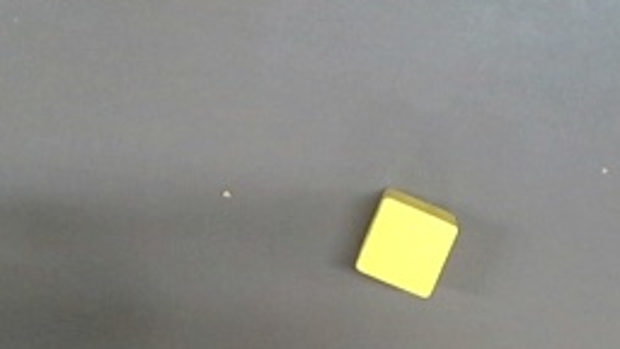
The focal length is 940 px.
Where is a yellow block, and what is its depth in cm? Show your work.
Position in the image: (405, 248)
Endpoints: (391, 285), (425, 202)
Apparent size = sqrt((425 - 391)^2 + (285 - 202)^2) = 90 px
Actual size ≈ 5.4 cm
Depth = focal length * actual size / apparent size = 940 * 5.4 / 90 = 56.4 cm
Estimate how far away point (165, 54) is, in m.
0.595
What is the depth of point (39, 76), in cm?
59.9
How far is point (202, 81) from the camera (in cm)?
59.8
